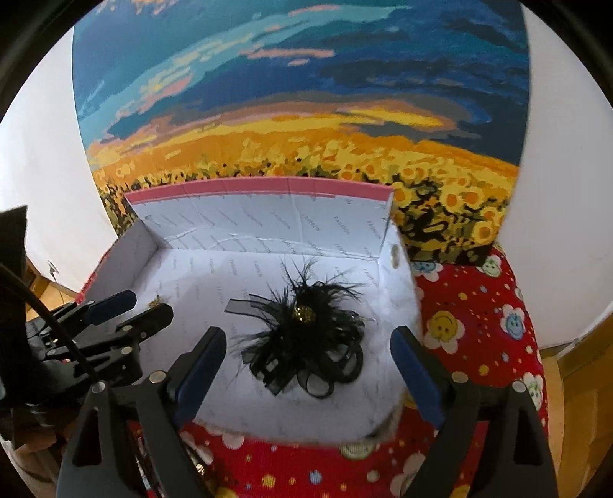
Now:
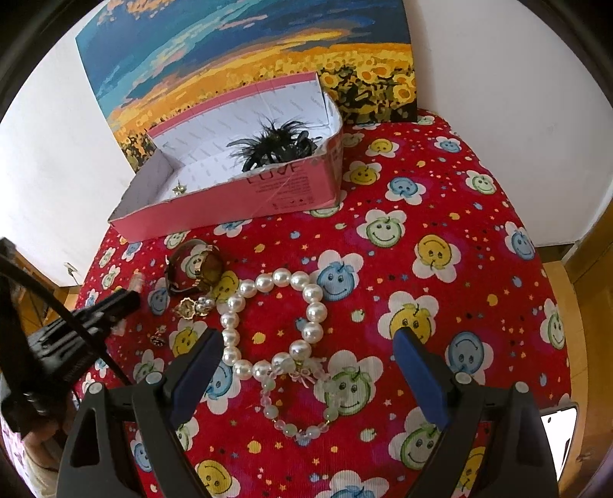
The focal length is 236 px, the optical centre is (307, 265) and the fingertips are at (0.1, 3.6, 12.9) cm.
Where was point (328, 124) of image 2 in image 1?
[378, 258]
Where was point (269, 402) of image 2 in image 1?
out of view
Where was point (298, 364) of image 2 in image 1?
out of view
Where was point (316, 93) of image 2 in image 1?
[378, 219]
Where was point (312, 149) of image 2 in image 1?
[363, 361]
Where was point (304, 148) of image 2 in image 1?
[350, 357]
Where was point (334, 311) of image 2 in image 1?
out of view
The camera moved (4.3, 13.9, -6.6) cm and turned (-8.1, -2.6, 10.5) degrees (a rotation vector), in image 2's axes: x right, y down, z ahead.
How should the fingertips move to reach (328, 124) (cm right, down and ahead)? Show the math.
In image 1: (378, 258)
Lens distortion: too large to triangulate
Estimated depth ≈ 27.3 cm
Right of the camera ≈ 2.8 cm
Down from the camera ≈ -18.9 cm
From the fingertips = (right, down, depth) - fingertips = (2.8, -18.9, 27.3) - (0.1, 3.6, 12.9) = (2.7, -22.5, 14.4) cm
Would the fingertips close on that exact spot? no
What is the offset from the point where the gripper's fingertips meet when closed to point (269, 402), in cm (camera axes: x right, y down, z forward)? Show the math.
In image 1: out of view, so can't triangulate
Estimated depth ≈ 11.6 cm
Right of the camera ≈ -2.1 cm
Down from the camera ≈ 7.7 cm
From the fingertips = (right, down, depth) - fingertips = (-2.1, 7.7, 11.6) - (0.1, 3.6, 12.9) = (-2.2, 4.1, -1.3) cm
Would the fingertips close on that exact spot? no
